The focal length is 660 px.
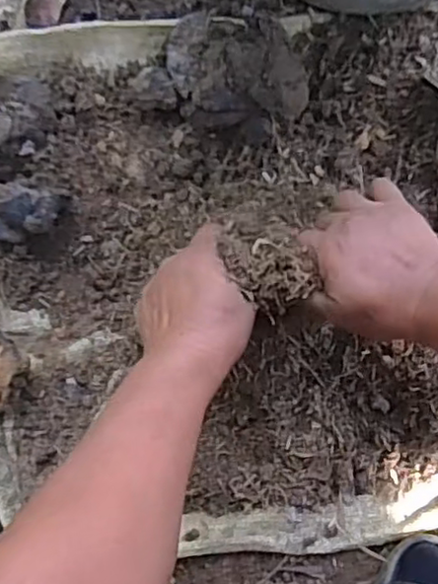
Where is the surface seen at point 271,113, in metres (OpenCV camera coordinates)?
(0.046, -0.138, 0.551)

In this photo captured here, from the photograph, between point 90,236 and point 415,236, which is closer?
point 415,236

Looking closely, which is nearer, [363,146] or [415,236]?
[415,236]

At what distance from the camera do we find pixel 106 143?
1.955 ft

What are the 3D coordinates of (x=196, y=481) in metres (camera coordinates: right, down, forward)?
(-0.018, 0.157, 0.533)

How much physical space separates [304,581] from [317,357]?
0.650 feet

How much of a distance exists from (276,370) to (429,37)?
308mm

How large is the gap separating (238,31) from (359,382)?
0.29m

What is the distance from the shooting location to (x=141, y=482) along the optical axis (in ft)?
1.05

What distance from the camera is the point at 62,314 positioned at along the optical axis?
594 millimetres

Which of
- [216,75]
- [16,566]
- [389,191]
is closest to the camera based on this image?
[16,566]

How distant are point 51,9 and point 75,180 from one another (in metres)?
0.14

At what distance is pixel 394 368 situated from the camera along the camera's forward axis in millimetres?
495

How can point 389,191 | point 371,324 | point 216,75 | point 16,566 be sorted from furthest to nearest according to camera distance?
point 216,75, point 389,191, point 371,324, point 16,566

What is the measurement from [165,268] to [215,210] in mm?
97

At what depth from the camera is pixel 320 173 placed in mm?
555

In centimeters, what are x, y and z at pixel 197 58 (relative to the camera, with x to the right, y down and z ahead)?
(-1.1, -17.7, 55.7)

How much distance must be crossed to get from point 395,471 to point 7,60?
461 mm

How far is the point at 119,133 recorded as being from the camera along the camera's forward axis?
1.962ft

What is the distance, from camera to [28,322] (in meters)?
0.59

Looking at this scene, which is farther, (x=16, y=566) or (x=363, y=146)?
(x=363, y=146)

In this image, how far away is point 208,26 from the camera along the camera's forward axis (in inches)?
22.16

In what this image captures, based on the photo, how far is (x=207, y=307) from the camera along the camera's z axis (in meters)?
0.43
